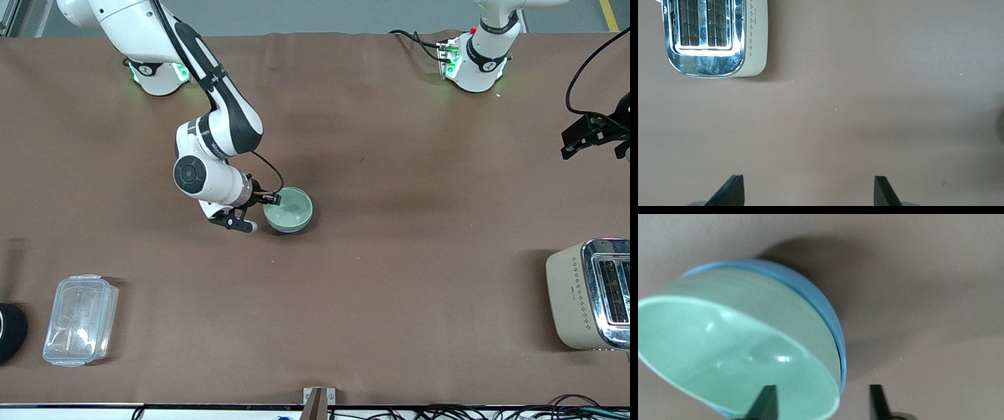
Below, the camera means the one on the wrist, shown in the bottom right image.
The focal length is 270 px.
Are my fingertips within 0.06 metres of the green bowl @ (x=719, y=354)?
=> no
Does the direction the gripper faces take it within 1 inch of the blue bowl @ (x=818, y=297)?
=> no
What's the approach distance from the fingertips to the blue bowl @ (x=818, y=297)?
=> about 1.4 centimetres
